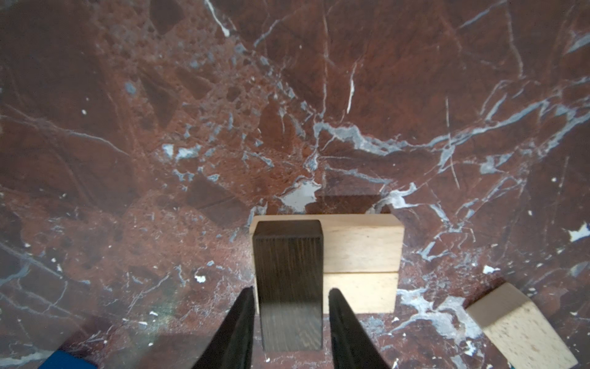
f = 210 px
(1) What depth would a depth sensor at the camera report for point column 434, row 263? Write numbers in words.
Solution: Twelve centimetres
(2) Could you tell me how far apart point column 348, row 110 and point column 198, row 31 really are? Write numbers in words.
Solution: Seven centimetres
(3) Depth of point column 348, row 110 from the viewer? Write numbers in words.
Solution: Ten centimetres
(4) What's the spatial distance between point column 525, row 155 and point column 343, row 95? Write numbers in words.
Solution: Ten centimetres
